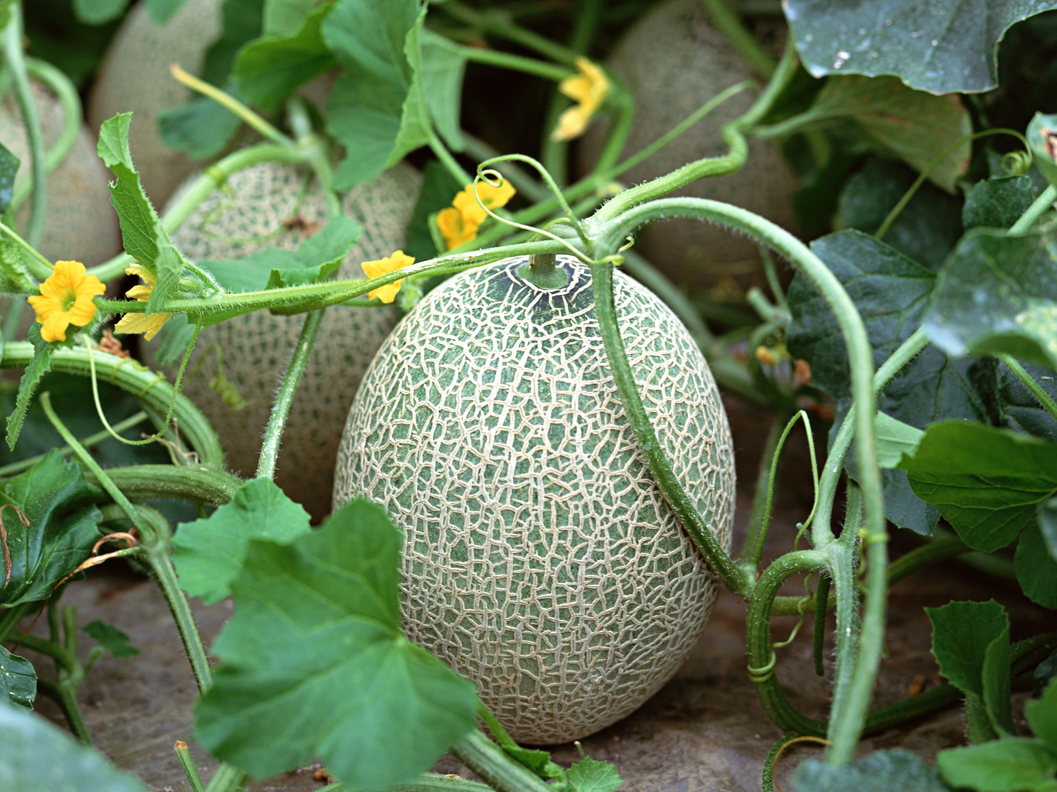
**Question:** Of the yellow melon flower @ (x=583, y=98) and the ripening melon @ (x=543, y=491), which sits deeper in the scene?
**Answer:** The yellow melon flower is deeper.

**Question:** Can the hand, opened 31 cm, get around the ripening melon @ (x=543, y=491)?
**Answer:** Yes.

**Question:** Need the yellow melon flower @ (x=583, y=98)'s length.
**Answer:** My estimate is 3.7 cm.

**Question:** Next, the distance between the ripening melon @ (x=543, y=491) and the yellow melon flower @ (x=583, y=98).
**Answer:** The distance is about 26.2 cm.

